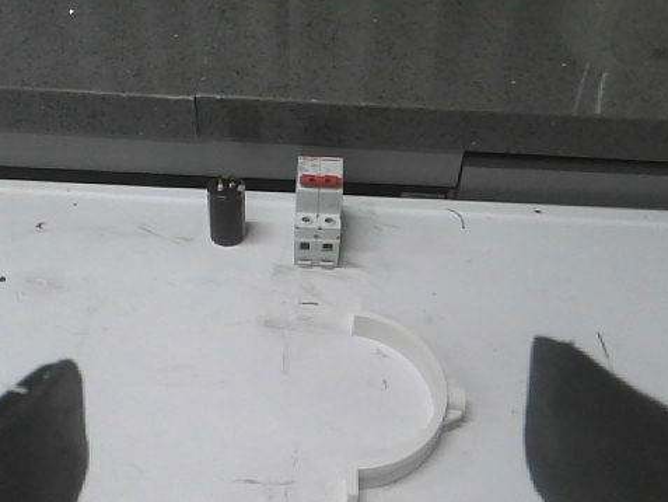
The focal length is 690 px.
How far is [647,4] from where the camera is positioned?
71.9 cm

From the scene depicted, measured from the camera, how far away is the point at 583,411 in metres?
0.100

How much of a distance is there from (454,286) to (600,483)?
0.443m

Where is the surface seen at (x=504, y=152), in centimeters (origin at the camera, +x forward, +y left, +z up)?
(57.3, -14.0, 8.1)

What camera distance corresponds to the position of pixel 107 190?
60.2cm

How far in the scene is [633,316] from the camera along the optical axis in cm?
52.7

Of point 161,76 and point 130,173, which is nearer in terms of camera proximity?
point 161,76

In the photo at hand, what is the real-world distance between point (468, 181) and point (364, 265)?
0.444ft

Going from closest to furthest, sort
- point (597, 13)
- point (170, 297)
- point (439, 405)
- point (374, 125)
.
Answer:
point (439, 405) → point (170, 297) → point (374, 125) → point (597, 13)

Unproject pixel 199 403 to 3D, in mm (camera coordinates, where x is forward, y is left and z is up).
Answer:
(444, 86, -97)

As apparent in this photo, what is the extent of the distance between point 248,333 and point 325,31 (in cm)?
31.1

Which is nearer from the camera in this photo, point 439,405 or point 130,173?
point 439,405

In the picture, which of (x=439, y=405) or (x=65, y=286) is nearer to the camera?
(x=439, y=405)

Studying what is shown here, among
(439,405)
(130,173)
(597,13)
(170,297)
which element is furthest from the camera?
(597,13)

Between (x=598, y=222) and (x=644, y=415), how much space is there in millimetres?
550

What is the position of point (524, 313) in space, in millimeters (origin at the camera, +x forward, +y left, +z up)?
(521, -140, -46)

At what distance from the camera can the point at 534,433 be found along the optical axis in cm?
11.9

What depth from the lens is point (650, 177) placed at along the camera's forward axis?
607mm

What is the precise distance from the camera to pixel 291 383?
46.0cm

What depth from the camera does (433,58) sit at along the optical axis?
61.1 cm

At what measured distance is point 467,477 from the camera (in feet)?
1.373

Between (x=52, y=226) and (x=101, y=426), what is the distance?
206 millimetres
